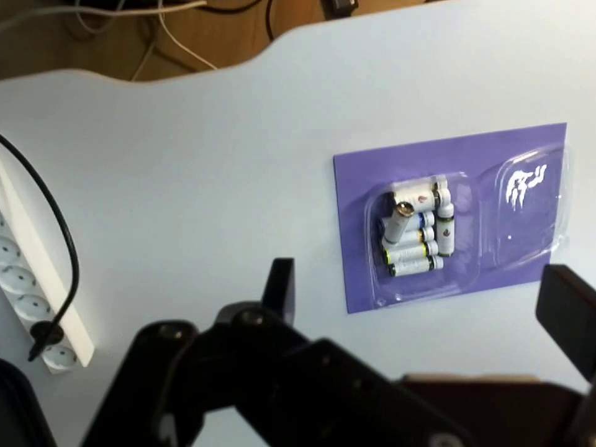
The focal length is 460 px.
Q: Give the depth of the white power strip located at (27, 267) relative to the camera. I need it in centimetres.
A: Roughly 55.5cm.
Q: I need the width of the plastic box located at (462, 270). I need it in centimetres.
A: My estimate is 33.3cm.
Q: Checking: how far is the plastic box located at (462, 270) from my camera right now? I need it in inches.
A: Its depth is about 27.4in.
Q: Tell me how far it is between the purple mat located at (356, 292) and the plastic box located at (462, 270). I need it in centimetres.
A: Estimated: 16.7cm.
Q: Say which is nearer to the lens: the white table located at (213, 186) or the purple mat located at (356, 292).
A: Closer: the white table
